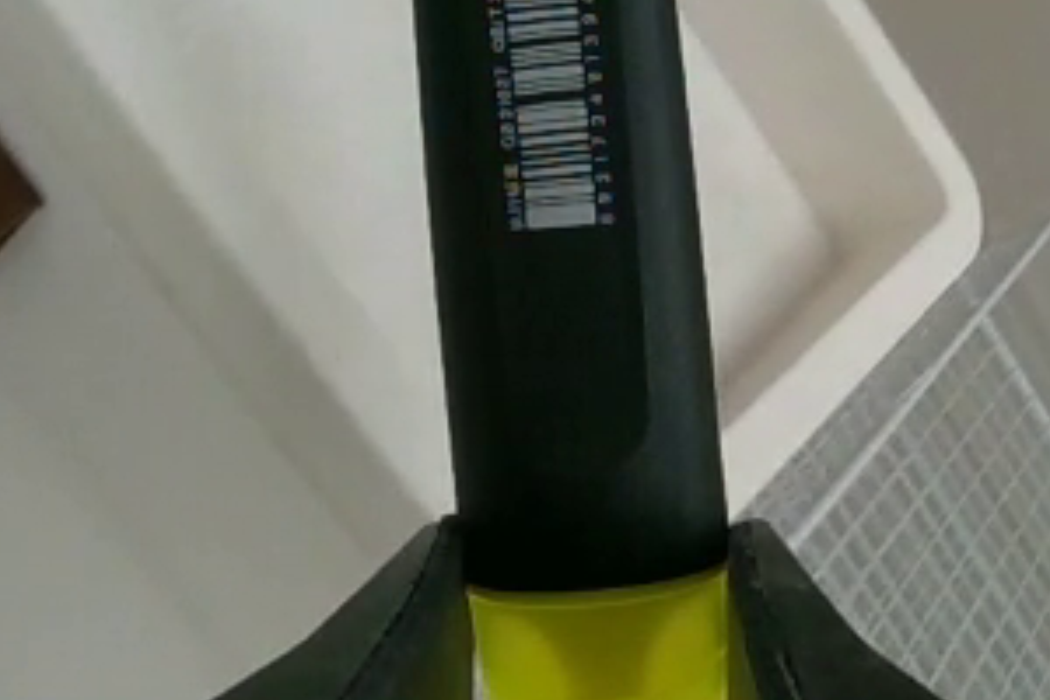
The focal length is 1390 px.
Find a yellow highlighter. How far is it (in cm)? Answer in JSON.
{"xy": [561, 187], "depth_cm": 12.6}
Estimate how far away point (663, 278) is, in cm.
12.8
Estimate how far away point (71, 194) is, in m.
0.24
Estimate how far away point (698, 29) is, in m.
0.37
